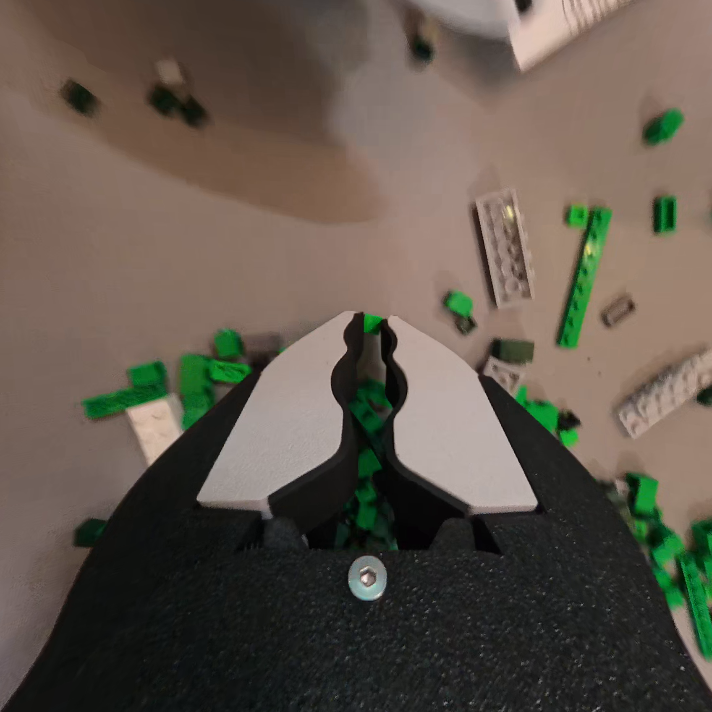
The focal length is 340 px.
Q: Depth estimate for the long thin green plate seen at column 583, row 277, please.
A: 15.0cm.
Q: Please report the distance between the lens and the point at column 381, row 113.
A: 13.9cm.
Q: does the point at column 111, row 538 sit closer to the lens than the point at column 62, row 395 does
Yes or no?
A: Yes.
